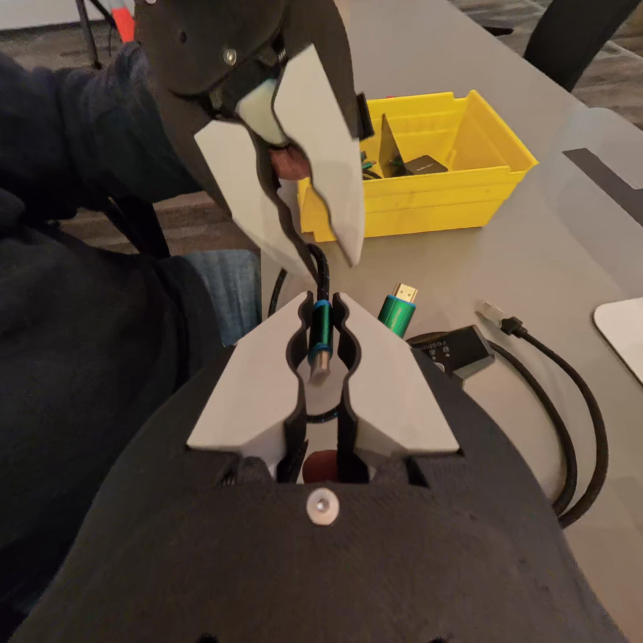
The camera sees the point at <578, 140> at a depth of 0.527 m.
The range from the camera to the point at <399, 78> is 0.720 m.
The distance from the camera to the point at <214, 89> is 0.124 m.
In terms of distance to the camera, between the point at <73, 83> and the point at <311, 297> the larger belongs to the point at <73, 83>.
